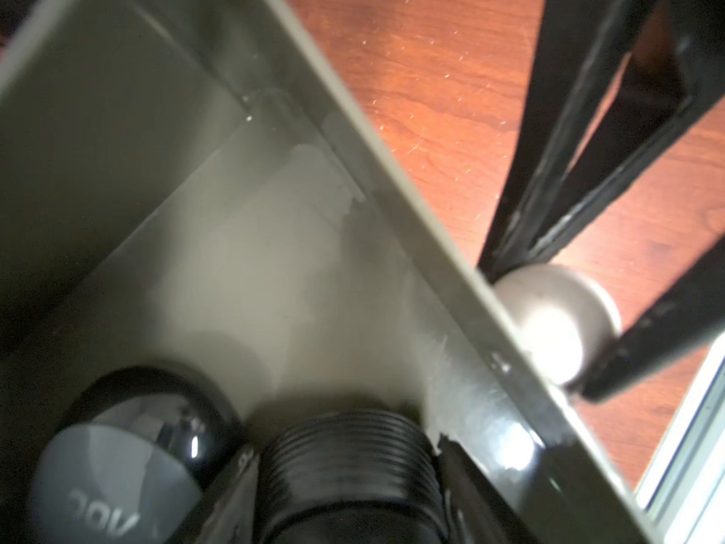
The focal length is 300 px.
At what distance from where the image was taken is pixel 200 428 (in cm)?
8.6

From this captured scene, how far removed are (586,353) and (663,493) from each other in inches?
13.17

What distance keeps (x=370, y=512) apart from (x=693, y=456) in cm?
34.4

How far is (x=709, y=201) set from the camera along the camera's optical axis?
226 millimetres

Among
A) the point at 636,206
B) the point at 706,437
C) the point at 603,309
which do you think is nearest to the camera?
the point at 603,309

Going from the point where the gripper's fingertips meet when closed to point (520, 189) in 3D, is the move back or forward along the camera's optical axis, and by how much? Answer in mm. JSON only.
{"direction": "back", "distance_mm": 27}

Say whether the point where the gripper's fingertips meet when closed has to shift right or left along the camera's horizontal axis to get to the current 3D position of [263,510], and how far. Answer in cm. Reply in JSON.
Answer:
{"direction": "left", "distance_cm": 2.1}

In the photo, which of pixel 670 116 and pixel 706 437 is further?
pixel 706 437

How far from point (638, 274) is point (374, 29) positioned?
0.845 ft

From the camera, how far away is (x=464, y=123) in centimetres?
22.7

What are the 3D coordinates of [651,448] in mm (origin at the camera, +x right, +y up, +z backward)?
(238, -136, -257)

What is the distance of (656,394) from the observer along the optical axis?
0.25 metres

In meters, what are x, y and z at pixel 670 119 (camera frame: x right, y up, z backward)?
(0.069, 0.032, -0.072)

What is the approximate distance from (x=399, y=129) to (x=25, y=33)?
0.694 feet

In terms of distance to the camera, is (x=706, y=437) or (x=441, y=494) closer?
(x=441, y=494)

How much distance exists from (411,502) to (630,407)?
0.28 metres

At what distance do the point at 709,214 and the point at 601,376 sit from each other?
265 millimetres

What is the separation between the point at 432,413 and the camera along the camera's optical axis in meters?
0.11

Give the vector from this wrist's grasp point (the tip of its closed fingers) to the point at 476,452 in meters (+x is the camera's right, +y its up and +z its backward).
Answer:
(0.045, -0.008, -0.017)

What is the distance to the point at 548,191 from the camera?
2.53 inches

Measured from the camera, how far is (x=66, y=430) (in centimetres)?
7.6

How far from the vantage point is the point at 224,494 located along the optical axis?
0.07 meters

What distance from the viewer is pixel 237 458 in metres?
0.08

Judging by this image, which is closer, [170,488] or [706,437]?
[170,488]

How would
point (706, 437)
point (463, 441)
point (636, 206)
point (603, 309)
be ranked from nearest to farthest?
1. point (603, 309)
2. point (463, 441)
3. point (636, 206)
4. point (706, 437)

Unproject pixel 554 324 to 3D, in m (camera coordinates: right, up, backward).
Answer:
(0.041, -0.011, -0.066)

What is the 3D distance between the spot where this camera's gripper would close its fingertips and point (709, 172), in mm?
301
